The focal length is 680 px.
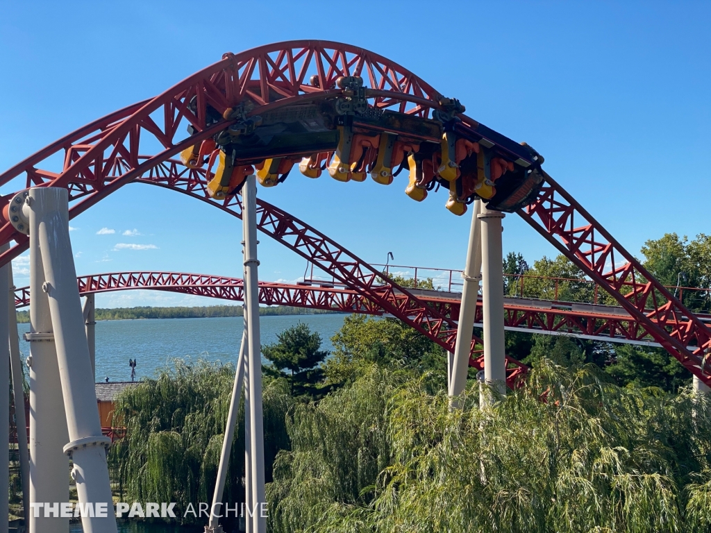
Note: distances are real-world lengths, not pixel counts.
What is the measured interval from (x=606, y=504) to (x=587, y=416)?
106 centimetres

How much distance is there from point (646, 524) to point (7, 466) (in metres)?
5.92

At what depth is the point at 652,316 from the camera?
12.2 metres

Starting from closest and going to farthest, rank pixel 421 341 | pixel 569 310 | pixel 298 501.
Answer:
pixel 298 501 < pixel 569 310 < pixel 421 341

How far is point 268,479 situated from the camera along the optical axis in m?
17.3

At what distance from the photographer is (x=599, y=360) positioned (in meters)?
32.2

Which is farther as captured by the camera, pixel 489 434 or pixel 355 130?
pixel 355 130

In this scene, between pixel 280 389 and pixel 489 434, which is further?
pixel 280 389

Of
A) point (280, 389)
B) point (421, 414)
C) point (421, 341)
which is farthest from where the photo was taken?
point (421, 341)

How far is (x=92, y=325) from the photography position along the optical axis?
1775cm

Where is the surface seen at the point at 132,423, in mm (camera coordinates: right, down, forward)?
(-6069, 4275, 18594)

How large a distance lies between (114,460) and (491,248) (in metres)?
13.1

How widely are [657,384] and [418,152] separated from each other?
1968cm

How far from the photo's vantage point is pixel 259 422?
1010 cm

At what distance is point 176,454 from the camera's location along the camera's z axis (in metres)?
17.4

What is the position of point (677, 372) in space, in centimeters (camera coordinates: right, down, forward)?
(1165, 383, 2475)

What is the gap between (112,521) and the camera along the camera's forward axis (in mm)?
4773

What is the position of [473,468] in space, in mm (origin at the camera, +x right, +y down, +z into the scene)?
(1158, 1979, 6688)

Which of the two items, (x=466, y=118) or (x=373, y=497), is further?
(x=373, y=497)

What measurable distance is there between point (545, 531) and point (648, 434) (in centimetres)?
220

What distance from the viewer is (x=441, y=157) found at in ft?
31.0

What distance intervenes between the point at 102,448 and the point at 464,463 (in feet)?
11.3

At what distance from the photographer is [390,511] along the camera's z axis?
24.4 feet
